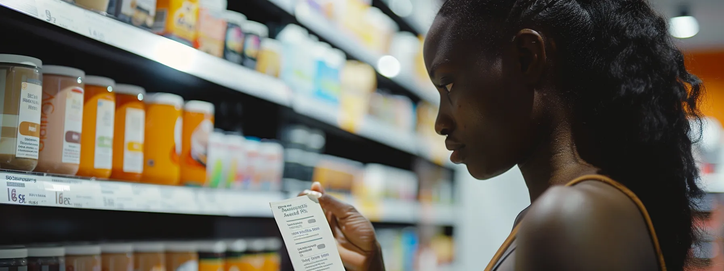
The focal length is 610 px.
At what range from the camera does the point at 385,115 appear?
9.87ft

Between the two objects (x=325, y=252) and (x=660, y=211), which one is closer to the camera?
(x=660, y=211)

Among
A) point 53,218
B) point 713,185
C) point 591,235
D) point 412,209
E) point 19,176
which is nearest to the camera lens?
point 591,235

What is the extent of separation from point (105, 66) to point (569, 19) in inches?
44.9

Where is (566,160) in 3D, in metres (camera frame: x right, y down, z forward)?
(0.29, 0.04, 0.87)

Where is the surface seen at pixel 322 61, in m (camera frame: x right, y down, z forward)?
(-0.15, -0.28, 2.28)

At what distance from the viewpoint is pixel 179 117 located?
149 centimetres

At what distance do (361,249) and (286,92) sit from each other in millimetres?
754

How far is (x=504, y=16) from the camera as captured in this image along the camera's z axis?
2.99 ft

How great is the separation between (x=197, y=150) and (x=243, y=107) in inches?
17.6

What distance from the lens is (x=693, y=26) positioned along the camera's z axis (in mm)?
4594

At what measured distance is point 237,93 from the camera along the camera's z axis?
6.11 ft

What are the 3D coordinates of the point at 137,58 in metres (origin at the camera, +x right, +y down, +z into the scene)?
(-0.52, -0.18, 1.39)

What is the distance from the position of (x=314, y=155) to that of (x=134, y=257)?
0.93 m

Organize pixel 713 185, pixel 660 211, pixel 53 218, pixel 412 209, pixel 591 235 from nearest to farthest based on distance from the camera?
1. pixel 591 235
2. pixel 660 211
3. pixel 53 218
4. pixel 412 209
5. pixel 713 185

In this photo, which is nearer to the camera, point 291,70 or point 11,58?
point 11,58

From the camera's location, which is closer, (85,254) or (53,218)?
(85,254)

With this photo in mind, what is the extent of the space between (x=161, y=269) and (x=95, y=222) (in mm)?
379

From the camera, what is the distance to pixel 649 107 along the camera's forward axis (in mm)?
812

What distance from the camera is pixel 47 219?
1554 millimetres

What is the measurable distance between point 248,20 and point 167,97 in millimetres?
602

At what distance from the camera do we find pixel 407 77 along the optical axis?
10.7 feet

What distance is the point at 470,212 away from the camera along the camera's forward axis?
13.0ft
